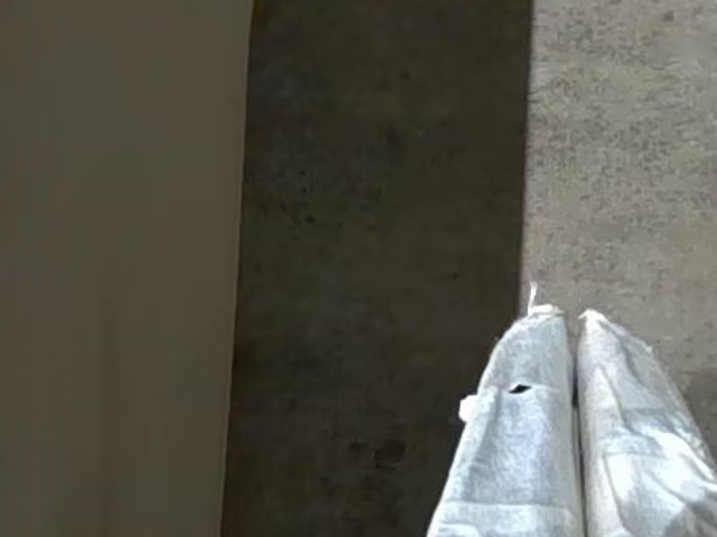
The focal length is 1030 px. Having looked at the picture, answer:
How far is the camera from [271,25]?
63.9 centimetres

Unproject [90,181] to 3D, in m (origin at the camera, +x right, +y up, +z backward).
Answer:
(-0.060, 0.019, -0.246)

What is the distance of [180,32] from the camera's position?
0.323 metres

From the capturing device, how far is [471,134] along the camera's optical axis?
2.013 feet

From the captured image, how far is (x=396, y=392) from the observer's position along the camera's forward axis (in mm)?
594

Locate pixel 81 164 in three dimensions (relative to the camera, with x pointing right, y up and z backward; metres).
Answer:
(-0.061, 0.022, -0.240)

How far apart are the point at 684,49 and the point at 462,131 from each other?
14.0 cm

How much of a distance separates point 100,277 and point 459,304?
1.201 ft

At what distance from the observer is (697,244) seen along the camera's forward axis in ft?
1.926

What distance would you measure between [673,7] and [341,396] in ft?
0.989

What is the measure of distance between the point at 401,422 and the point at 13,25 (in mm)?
412

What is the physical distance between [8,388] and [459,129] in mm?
440

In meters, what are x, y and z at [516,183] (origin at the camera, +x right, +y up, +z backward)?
(0.093, 0.049, -0.606)

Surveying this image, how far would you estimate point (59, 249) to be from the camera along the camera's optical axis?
22.8 centimetres

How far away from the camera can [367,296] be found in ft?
1.985

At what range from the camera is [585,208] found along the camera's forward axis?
1.964ft

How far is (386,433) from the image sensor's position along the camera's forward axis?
59.1cm
